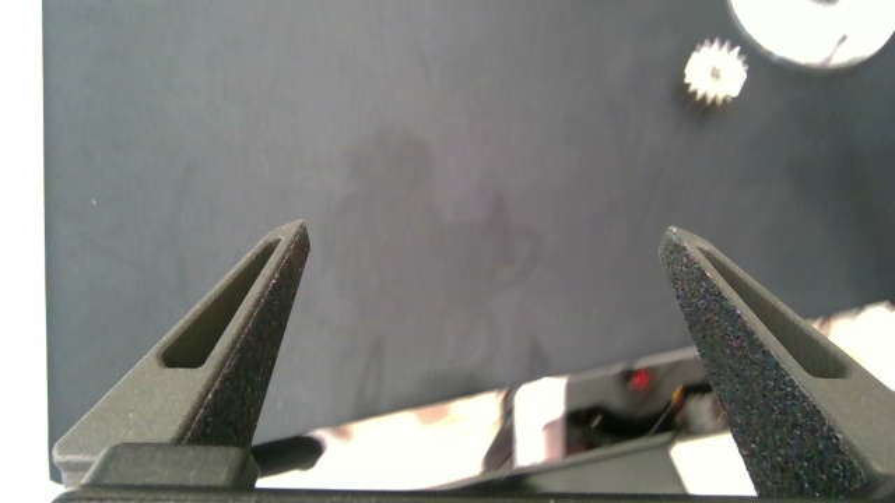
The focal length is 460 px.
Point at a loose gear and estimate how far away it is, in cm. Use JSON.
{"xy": [716, 70], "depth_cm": 33.5}
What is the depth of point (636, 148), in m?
0.346
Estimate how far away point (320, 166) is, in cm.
33.7
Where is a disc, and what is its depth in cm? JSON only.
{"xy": [783, 34], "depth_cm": 36.4}
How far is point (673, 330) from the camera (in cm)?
31.8
